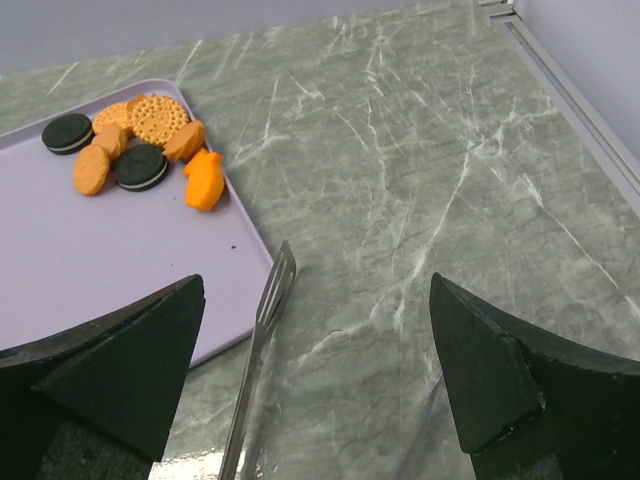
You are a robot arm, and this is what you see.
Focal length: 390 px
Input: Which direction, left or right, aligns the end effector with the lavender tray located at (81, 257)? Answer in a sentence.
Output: In this image, the lavender tray located at (81, 257) sits on the gripper's left.
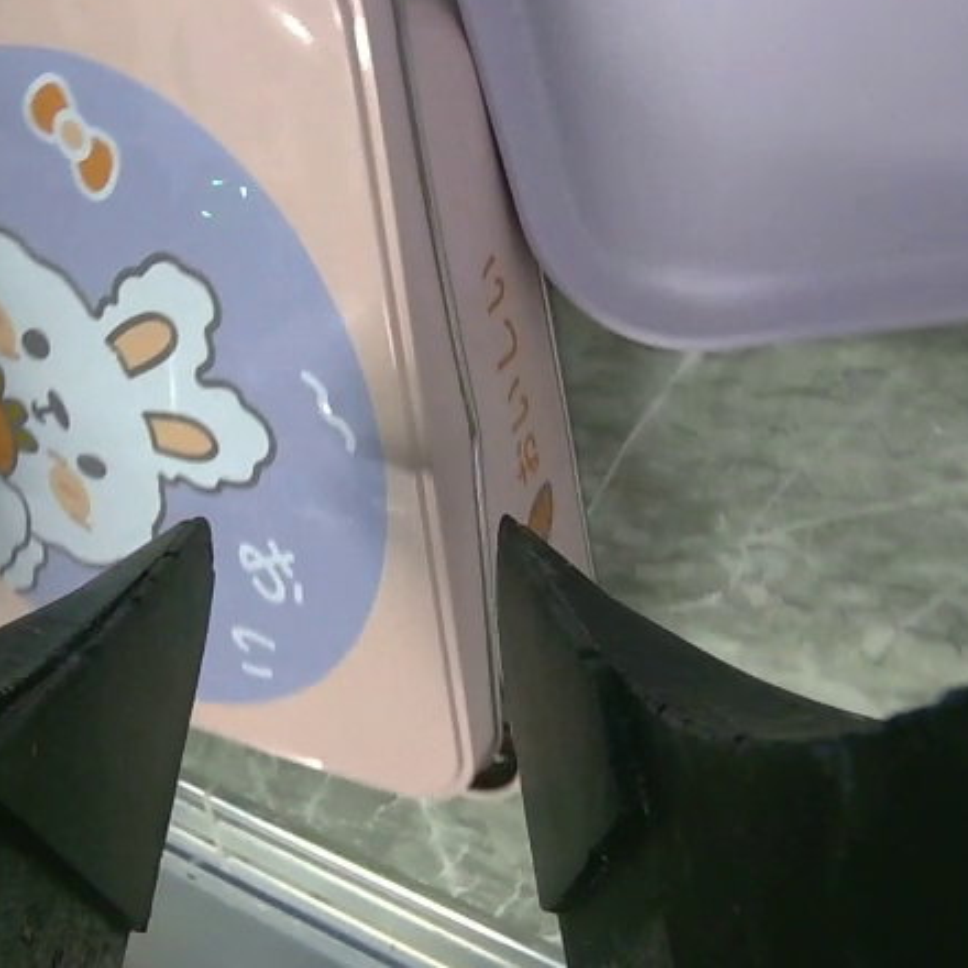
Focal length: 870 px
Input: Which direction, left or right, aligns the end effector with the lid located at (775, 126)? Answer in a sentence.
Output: In this image, the lid located at (775, 126) sits on the gripper's right.
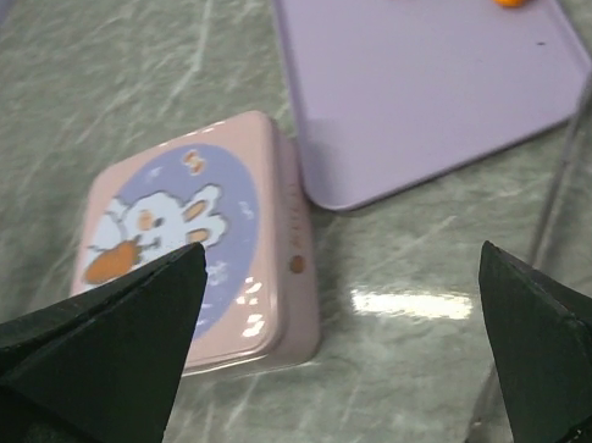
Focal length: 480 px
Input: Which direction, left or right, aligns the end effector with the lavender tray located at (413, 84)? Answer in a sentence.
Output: In this image, the lavender tray located at (413, 84) sits on the gripper's right.
